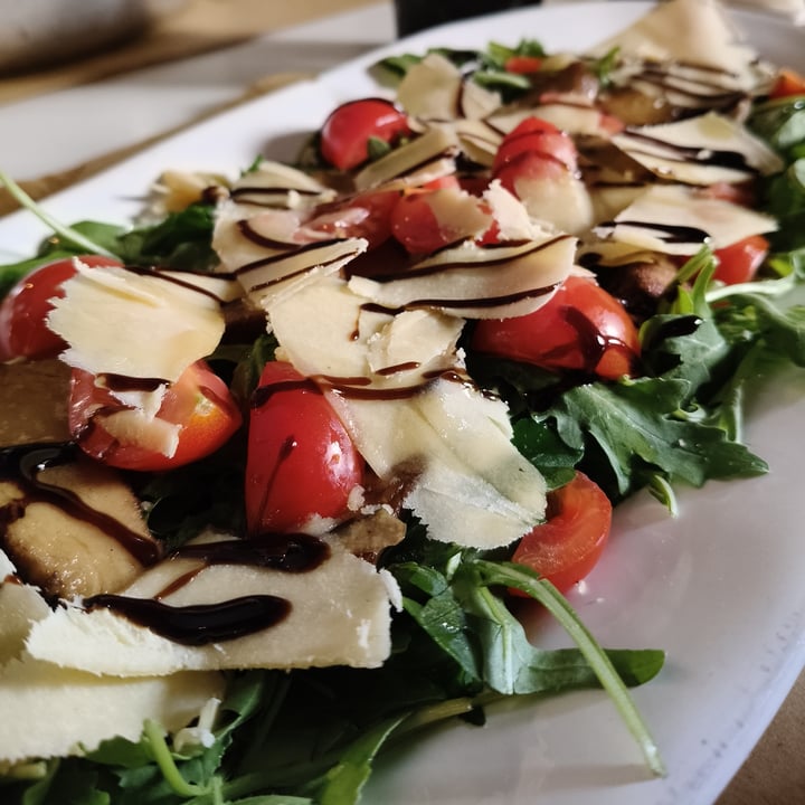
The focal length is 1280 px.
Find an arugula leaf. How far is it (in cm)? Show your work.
Pixel: (649, 434)
Edges: (552, 407), (767, 467)
Size in pixels = sqrt((767 - 552)**2 + (467 - 407)**2) = 223 px
Physical size ~ 4.0 cm
Distance from the camera = focal length * physical size / size in pixels = 1280 * 4.0 / 223 = 23.0 cm
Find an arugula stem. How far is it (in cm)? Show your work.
Pixel: (586, 650)
Edges: (508, 562), (664, 773)
Size in pixels = sqrt((664 - 508)**2 + (773 - 562)**2) = 262 px
Physical size ~ 3.9 cm
Distance from the camera = focal length * physical size / size in pixels = 1280 * 3.9 / 262 = 19.1 cm
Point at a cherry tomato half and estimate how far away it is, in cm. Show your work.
Pixel: (296, 455)
Edges: (287, 363), (301, 527)
Size in pixels = sqrt((301 - 287)**2 + (527 - 363)**2) = 165 px
Physical size ~ 2.7 cm
Distance from the camera = focal length * physical size / size in pixels = 1280 * 2.7 / 165 = 20.9 cm
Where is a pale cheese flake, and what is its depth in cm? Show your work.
Pixel: (292, 641)
Edges: (27, 641), (386, 607)
Size in pixels = sqrt((386 - 27)**2 + (641 - 607)**2) = 361 px
Physical size ~ 5.3 cm
Distance from the camera = focal length * physical size / size in pixels = 1280 * 5.3 / 361 = 18.8 cm
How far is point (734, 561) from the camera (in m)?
0.202
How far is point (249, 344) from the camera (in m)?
0.246
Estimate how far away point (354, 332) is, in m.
0.230
